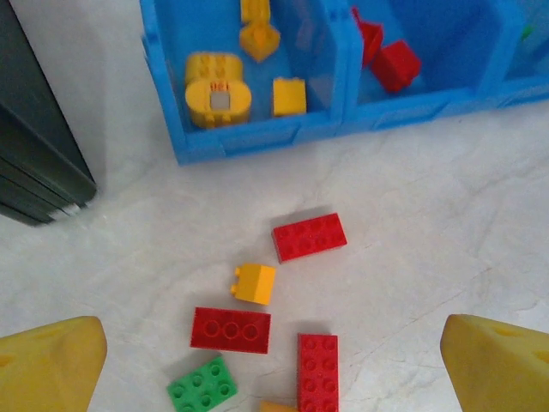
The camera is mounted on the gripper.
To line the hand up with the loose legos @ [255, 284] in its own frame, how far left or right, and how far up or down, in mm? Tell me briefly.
Shift 13 mm left and 109 mm down.
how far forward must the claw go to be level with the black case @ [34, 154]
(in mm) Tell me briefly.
137 mm forward.
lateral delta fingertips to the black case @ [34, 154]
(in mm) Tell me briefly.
Best guess: 150 mm left.
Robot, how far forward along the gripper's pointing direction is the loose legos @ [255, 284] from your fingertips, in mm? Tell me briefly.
Around 156 mm to go.
